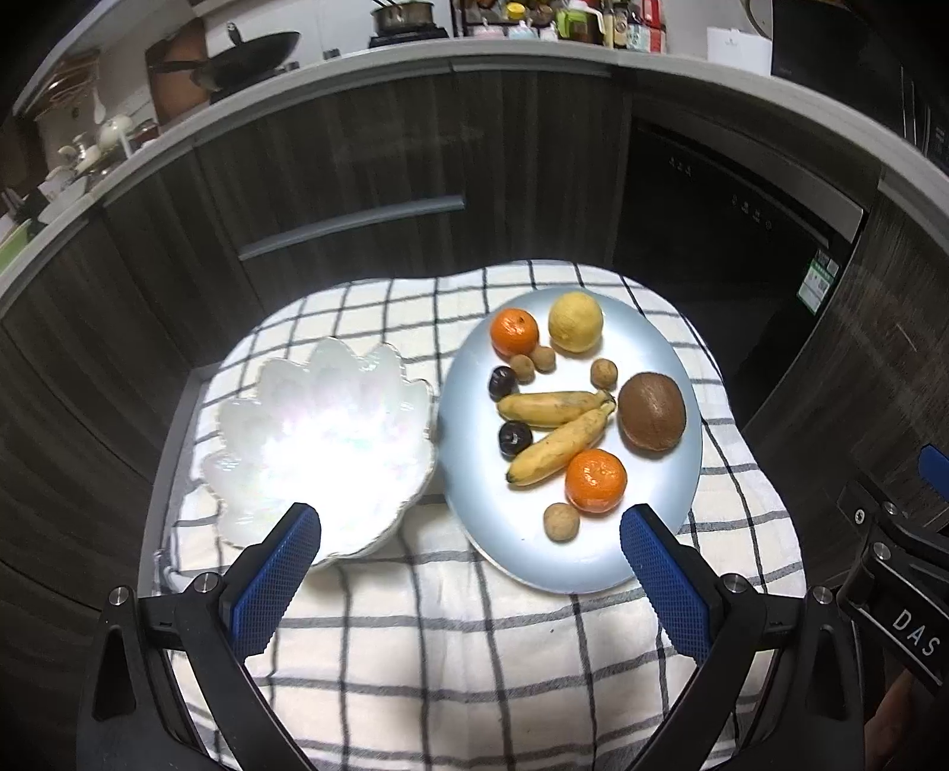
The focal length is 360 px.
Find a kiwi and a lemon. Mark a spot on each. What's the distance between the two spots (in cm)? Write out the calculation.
Kiwi: at (650, 405), depth ≈ 25.7 cm
Lemon: at (575, 322), depth ≈ 31.9 cm
Gap in the image plane ≈ 8.7 cm
Depth gap = 31.9 - 25.7 = 6.2 cm
Total distance = sqrt(gap in the image plane^2 + depth gap^2) = sqrt(8.7^2 + 6.2^2) = 10.7 cm
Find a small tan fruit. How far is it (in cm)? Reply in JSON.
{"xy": [561, 520], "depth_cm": 23.7}
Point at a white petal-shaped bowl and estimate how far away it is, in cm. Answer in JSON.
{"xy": [334, 432], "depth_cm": 31.5}
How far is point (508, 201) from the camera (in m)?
0.784
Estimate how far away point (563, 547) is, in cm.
24.2
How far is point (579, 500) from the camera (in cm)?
24.3
